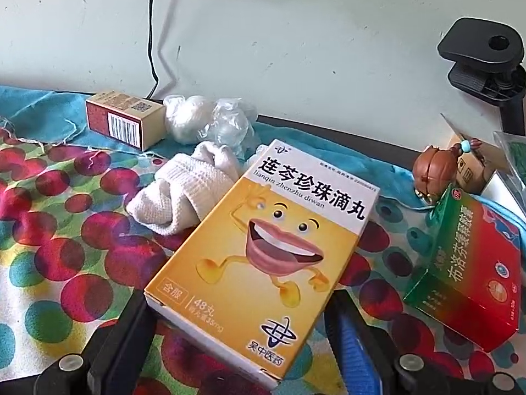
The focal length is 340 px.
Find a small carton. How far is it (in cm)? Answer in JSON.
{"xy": [248, 283], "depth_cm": 10.3}
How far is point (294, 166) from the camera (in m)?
0.131
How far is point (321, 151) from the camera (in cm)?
25.5
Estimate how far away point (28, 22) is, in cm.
26.3
